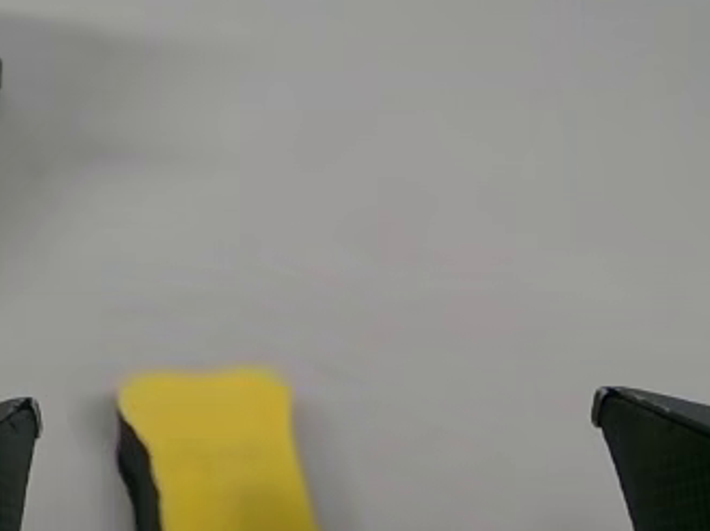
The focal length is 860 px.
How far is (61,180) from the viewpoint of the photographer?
0.24 m

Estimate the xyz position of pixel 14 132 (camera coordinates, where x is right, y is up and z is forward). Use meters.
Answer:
(-0.106, 0.042, 0.259)

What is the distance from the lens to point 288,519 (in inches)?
6.33

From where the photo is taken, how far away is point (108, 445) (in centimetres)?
17.7

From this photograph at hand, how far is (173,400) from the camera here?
0.577 feet

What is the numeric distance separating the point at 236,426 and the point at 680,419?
10.4 centimetres

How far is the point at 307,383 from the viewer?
0.664 ft

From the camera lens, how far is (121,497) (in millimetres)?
168

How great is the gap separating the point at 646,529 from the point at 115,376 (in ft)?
0.42

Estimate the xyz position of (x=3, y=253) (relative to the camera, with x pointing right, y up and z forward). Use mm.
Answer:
(-92, 4, 214)

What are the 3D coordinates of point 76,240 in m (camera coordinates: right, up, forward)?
(-0.075, 0.007, 0.225)

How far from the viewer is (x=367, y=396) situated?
0.20 metres

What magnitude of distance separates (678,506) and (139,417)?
11.2 cm

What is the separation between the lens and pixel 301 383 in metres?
0.20

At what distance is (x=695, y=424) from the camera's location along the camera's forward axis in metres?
0.09
